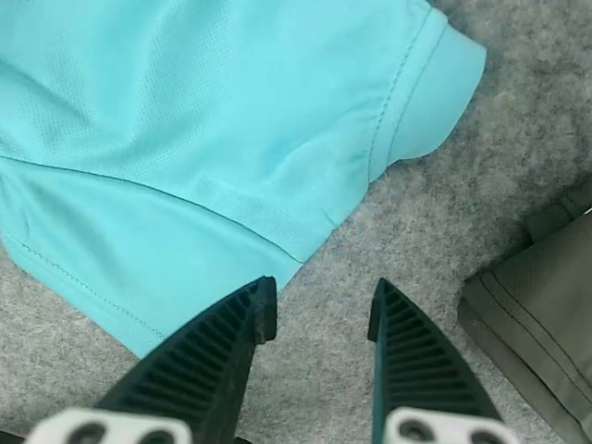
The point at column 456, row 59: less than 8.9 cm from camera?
nope
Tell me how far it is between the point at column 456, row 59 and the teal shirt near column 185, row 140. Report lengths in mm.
approx. 121 mm
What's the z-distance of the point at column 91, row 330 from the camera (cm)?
approx. 22.2 cm
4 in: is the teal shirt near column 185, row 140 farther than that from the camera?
yep
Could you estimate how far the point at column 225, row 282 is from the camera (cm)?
approx. 21.5 cm
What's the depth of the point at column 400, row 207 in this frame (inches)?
approx. 8.1 in
